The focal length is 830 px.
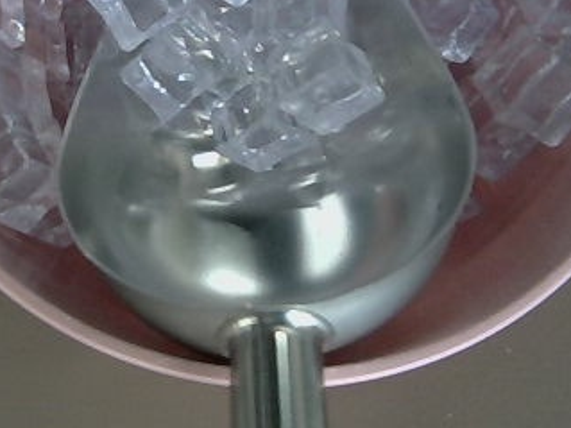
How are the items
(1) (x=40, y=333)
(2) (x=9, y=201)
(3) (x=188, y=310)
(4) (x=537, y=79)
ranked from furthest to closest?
(1) (x=40, y=333), (4) (x=537, y=79), (2) (x=9, y=201), (3) (x=188, y=310)

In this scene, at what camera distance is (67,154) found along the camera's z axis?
0.168 metres

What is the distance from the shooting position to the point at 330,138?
0.168 meters

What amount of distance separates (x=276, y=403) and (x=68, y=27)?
14.7 centimetres

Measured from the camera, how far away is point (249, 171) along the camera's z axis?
161 millimetres

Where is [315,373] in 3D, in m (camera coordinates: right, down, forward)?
(0.005, 0.027, 0.143)

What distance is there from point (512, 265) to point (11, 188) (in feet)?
0.430

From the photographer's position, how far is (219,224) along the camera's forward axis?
6.12 inches

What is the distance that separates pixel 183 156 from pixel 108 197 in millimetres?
17

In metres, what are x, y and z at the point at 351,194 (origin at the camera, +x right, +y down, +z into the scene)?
(0.013, -0.004, 0.160)

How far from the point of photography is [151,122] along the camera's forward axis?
0.172m

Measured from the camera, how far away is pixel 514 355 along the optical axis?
0.917 ft

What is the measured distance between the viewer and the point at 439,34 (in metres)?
0.243

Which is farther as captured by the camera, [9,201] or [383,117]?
[9,201]

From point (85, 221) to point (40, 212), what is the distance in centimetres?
5.6

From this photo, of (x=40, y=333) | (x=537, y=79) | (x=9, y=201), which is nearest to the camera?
(x=9, y=201)

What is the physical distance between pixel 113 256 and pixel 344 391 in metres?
0.136

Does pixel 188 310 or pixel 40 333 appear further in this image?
pixel 40 333

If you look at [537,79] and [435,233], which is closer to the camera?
[435,233]

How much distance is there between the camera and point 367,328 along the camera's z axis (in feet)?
0.540

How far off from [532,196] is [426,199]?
0.263ft

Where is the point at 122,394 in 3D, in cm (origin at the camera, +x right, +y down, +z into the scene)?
(-5.3, 5.9, 26.8)

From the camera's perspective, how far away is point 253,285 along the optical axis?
0.151m
